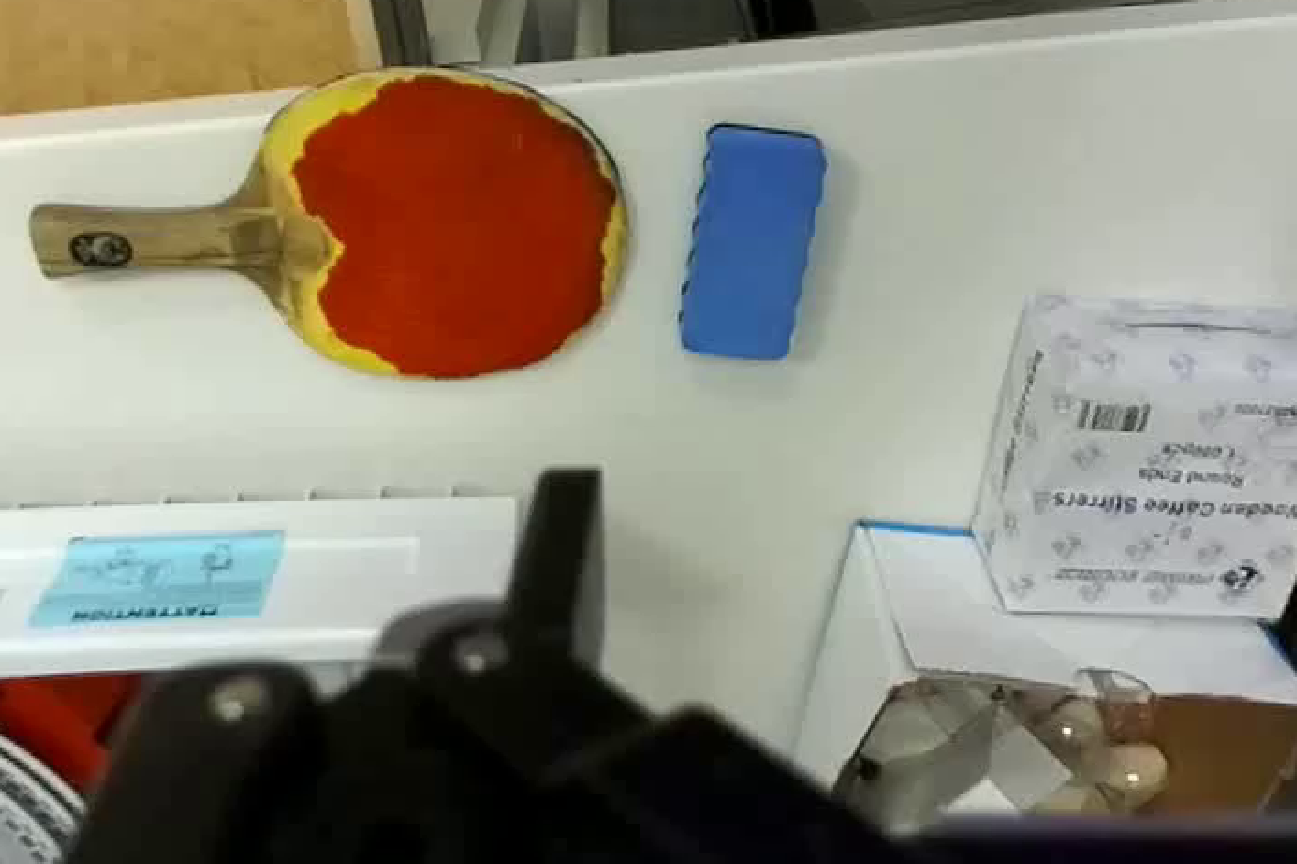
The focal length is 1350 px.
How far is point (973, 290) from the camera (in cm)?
65.1
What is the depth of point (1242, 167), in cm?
62.7
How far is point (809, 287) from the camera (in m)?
0.64
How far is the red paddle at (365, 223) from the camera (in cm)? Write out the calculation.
Actual size ≈ 24.8 cm
Edge pixels: (30, 223), (626, 223)
Size in the image = 626 − 30 = 596 px
Distance from the camera = focal length × actual size / size in the image = 1350 × 24.8 / 596 = 56.2 cm
